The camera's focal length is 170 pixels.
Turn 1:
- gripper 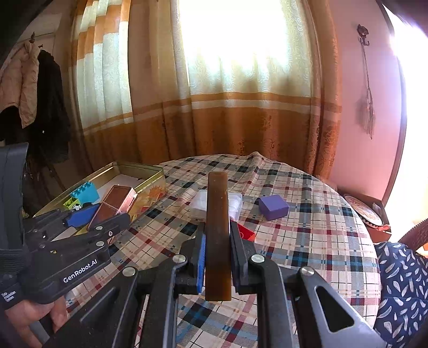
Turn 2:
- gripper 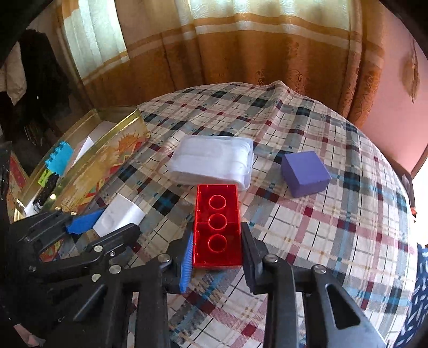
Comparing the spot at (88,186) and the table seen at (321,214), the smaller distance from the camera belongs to the table seen at (321,214).
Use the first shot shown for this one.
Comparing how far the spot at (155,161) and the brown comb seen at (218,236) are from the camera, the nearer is the brown comb seen at (218,236).
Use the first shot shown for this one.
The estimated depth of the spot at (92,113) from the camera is 96 centimeters.
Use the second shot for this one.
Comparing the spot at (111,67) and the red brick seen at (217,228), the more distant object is the spot at (111,67).
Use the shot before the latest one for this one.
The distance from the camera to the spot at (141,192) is 27 centimeters.
